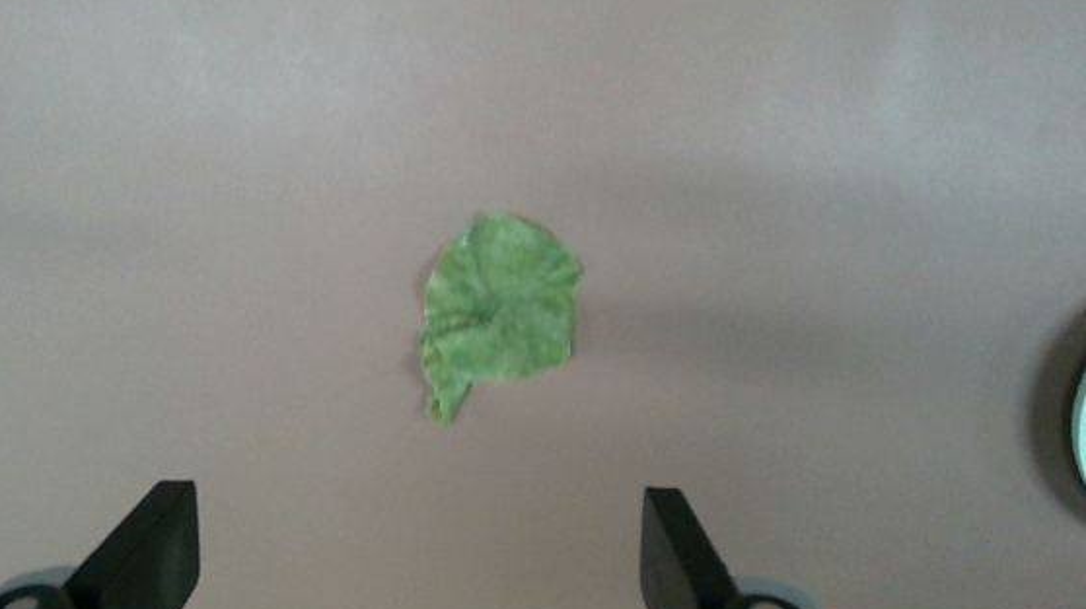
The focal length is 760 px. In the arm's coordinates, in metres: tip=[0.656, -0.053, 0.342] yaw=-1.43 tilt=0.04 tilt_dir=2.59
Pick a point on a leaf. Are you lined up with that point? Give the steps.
Leaf: pixel (499, 294)
Spot straight below the gripper: (466, 274)
Offset right in the image ~ 0.021 m
Offset up in the image ~ -0.014 m
Image right, in the arm's axes = (cos(yaw), sin(yaw)) = (cos(-1.43), sin(-1.43)) = (0.140, -0.990)
Image up, in the arm's axes = (-sin(yaw), cos(yaw)) = (0.990, 0.140)
Move = offset right * image right + offset up * image up = 0.021 * (0.140, -0.990) + (-0.014) * (0.990, 0.140) = (-0.011, -0.023) m
New position = tip + move = (0.656, -0.053) + (-0.011, -0.023) = (0.645, -0.076) m
Length of the move = sqrt((-0.011)**2 + (-0.023)**2) = 0.025 m
Lined up (within 0.02 m)? 0.025 >= 0.02, so no
